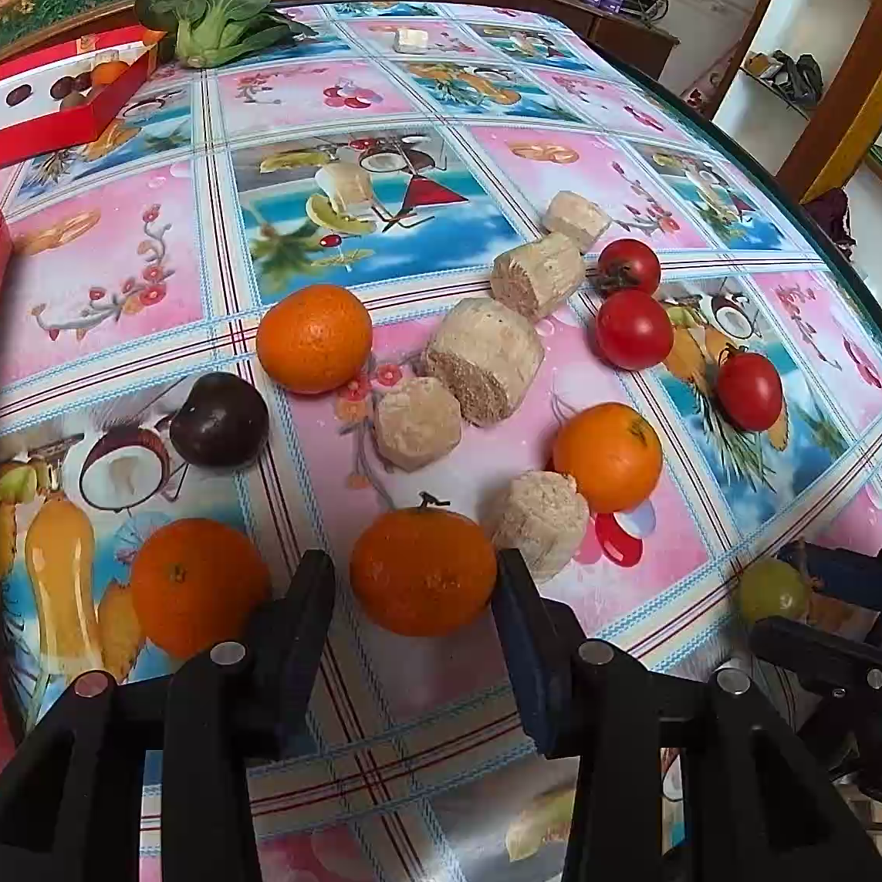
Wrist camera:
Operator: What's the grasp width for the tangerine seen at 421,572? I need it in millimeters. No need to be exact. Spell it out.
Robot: thirty-three millimetres
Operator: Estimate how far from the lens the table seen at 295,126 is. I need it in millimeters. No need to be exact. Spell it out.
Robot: two hundred thirty-four millimetres
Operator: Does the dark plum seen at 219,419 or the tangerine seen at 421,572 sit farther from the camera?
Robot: the dark plum
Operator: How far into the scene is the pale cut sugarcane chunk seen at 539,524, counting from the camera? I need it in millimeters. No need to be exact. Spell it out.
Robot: one hundred twenty-one millimetres
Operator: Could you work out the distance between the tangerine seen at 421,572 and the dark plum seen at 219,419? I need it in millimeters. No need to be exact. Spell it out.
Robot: sixty-eight millimetres
